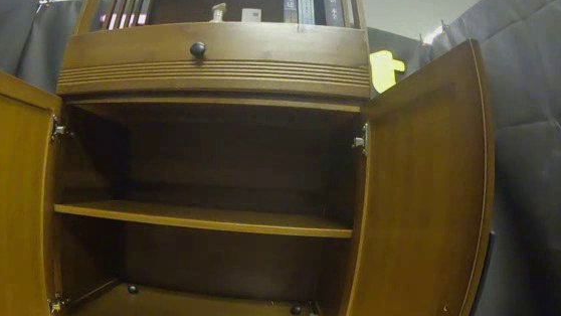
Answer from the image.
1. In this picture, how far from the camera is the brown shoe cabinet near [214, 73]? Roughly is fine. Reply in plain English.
Its depth is about 47 cm.
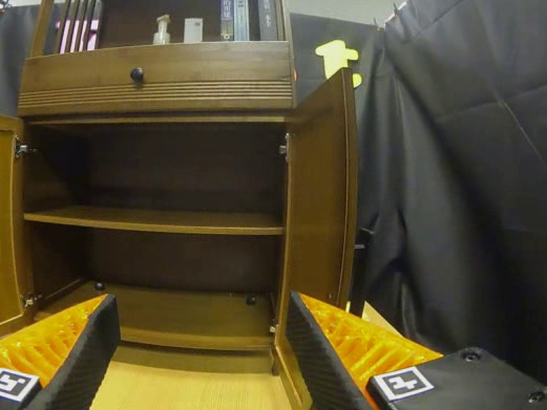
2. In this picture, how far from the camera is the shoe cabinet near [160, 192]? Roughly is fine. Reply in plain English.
Its depth is about 103 cm.
